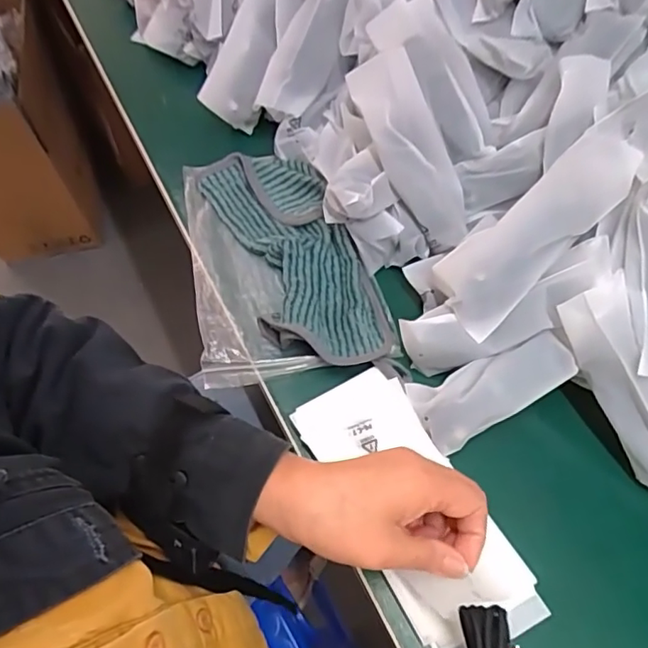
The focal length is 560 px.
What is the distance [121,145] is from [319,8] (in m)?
1.046

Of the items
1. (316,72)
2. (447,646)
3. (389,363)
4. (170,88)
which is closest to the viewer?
(447,646)

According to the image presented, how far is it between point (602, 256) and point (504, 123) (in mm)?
137

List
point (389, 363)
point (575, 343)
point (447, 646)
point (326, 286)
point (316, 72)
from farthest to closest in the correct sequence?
1. point (316, 72)
2. point (326, 286)
3. point (389, 363)
4. point (575, 343)
5. point (447, 646)

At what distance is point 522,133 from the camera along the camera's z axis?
0.434m

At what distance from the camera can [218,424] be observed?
12.29 inches

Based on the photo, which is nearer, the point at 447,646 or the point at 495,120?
the point at 447,646

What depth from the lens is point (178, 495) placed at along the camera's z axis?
12.11 inches

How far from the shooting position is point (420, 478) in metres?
0.295

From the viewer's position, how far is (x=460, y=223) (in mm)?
433

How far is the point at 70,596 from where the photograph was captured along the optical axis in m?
0.197

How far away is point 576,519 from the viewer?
1.230 feet

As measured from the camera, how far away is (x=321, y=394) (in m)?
0.395

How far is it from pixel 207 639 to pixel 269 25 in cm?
50.0

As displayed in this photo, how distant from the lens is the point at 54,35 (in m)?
1.306

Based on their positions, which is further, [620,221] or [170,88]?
[170,88]

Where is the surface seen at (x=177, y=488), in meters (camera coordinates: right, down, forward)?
(-0.083, 0.094, 0.306)

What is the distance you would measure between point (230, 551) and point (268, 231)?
0.863 feet

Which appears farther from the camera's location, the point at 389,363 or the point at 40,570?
the point at 389,363

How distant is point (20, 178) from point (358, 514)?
1.133 m

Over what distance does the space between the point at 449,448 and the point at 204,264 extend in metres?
0.241

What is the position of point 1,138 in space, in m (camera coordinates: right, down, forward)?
(-0.583, -0.329, 1.053)

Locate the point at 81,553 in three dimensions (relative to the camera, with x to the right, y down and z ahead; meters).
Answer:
(-0.094, 0.089, 0.206)
